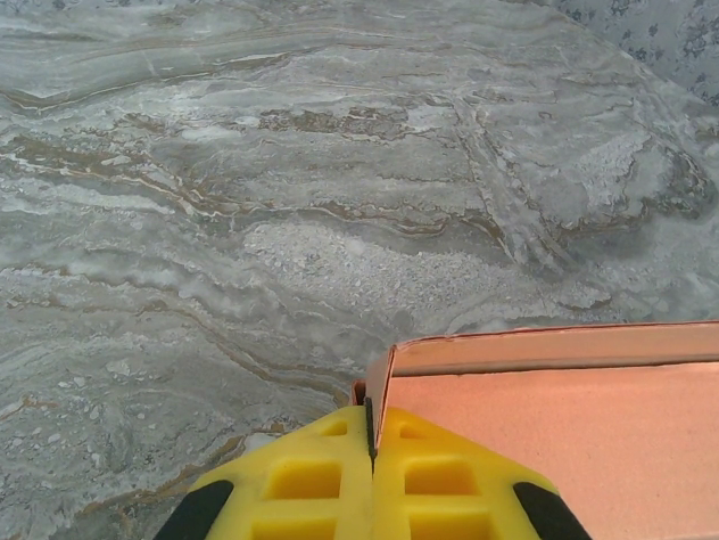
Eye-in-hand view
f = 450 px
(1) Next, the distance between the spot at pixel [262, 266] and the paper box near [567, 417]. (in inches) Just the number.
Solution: 7
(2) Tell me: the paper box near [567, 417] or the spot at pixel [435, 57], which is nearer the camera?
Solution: paper box near [567, 417]
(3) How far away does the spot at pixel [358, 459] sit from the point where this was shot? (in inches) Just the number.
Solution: 3
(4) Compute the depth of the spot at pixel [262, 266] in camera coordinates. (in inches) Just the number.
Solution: 10
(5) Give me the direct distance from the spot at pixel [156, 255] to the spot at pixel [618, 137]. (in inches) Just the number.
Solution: 16
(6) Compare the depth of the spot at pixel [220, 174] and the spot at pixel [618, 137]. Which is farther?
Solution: spot at pixel [618, 137]
